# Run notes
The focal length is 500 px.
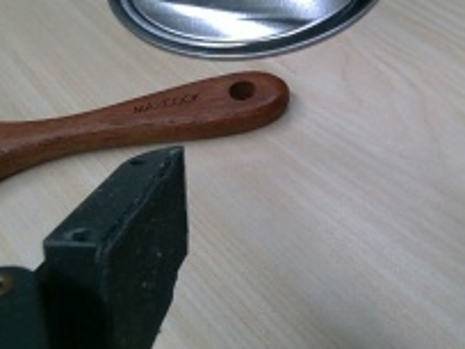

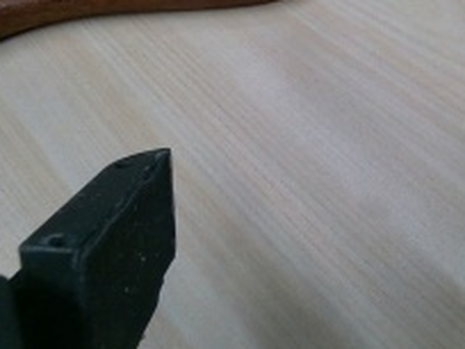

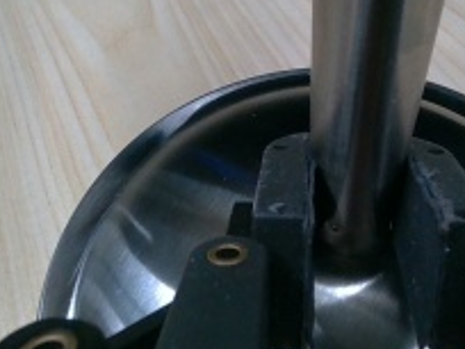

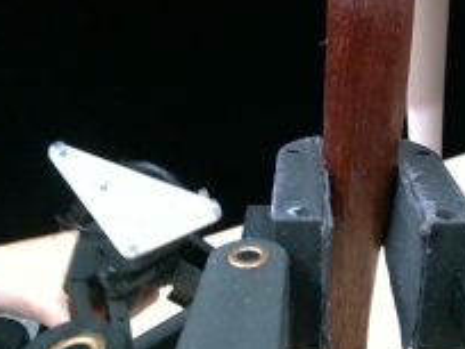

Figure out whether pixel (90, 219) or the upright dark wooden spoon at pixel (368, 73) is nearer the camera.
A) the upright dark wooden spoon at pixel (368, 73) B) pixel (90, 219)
A) the upright dark wooden spoon at pixel (368, 73)
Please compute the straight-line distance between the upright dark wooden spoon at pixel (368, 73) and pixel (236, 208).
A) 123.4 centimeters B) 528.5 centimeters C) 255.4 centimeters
A) 123.4 centimeters
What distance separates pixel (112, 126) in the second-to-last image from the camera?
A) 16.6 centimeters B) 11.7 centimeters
A) 16.6 centimeters
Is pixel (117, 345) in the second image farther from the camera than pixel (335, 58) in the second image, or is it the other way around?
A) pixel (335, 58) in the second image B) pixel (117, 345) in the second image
A) pixel (335, 58) in the second image
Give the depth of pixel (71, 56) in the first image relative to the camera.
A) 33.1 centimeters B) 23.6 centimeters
B) 23.6 centimeters
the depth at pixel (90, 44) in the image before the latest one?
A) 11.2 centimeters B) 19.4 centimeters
B) 19.4 centimeters
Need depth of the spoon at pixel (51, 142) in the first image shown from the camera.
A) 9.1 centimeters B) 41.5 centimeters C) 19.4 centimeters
C) 19.4 centimeters
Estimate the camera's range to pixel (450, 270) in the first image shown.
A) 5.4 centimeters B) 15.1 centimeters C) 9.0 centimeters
B) 15.1 centimeters
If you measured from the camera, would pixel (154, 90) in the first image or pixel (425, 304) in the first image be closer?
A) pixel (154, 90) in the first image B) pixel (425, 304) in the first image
B) pixel (425, 304) in the first image
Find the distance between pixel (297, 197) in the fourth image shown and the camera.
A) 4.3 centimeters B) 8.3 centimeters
B) 8.3 centimeters
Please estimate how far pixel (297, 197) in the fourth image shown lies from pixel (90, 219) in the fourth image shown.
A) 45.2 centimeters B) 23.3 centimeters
B) 23.3 centimeters
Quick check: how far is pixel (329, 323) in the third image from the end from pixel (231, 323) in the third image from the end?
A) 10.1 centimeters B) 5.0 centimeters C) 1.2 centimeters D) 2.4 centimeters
D) 2.4 centimeters
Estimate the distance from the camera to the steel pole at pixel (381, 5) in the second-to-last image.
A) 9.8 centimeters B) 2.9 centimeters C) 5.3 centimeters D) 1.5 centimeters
C) 5.3 centimeters
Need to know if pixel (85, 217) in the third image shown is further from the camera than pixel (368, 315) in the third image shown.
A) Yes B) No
A) Yes
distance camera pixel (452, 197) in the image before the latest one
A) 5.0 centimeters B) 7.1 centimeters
B) 7.1 centimeters
